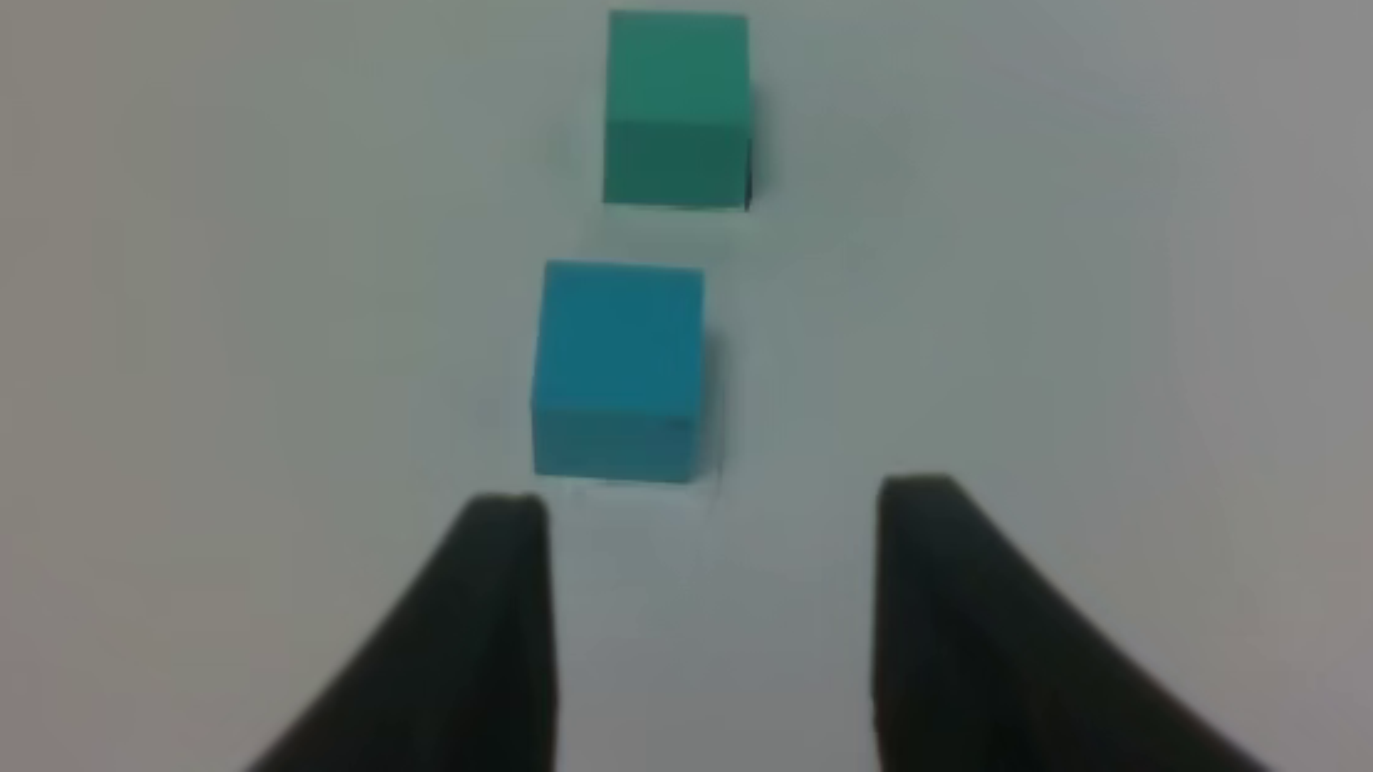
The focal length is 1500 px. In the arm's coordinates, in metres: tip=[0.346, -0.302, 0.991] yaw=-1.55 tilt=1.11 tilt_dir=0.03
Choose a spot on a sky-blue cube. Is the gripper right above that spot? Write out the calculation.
Sky-blue cube: at (624, 367)
Where the gripper would land: below the picture
Offset right in the picture: about -0.001 m
Offset up in the picture: about 0.148 m
Picture right, in the arm's axes = (cos(yaw), sin(yaw)) = (cos(-1.55), sin(-1.55)) = (0.021, -1.000)
Picture up, in the arm's axes = (-sin(yaw), cos(yaw)) = (1.000, 0.021)
Move = offset right * picture right + offset up * picture up = -0.001 * (0.021, -1.000) + 0.148 * (1.000, 0.021) = (0.148, 0.004) m
Goal = tip + move = (0.346, -0.302) + (0.148, 0.004) = (0.494, -0.298) m
Length of the move = sqrt(0.148^2 + 0.004^2) = 0.148 m
Lined up (within 0.02 m)? 0.148 >= 0.02, so no
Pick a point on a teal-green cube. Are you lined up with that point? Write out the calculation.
Teal-green cube: at (676, 107)
Where the gripper would land: below the picture
Offset right in the picture: about 0.014 m
Offset up in the picture: about 0.230 m
Picture right, in the arm's axes = (cos(yaw), sin(yaw)) = (cos(-1.55), sin(-1.55)) = (0.021, -1.000)
Picture up, in the arm's axes = (-sin(yaw), cos(yaw)) = (1.000, 0.021)
Move = offset right * picture right + offset up * picture up = 0.014 * (0.021, -1.000) + 0.230 * (1.000, 0.021) = (0.230, -0.009) m
Goal = tip + move = (0.346, -0.302) + (0.230, -0.009) = (0.576, -0.311) m
Length of the move = sqrt(0.230^2 + (-0.009)^2) = 0.230 m
Lined up (within 0.02 m)? 0.230 >= 0.02, so no
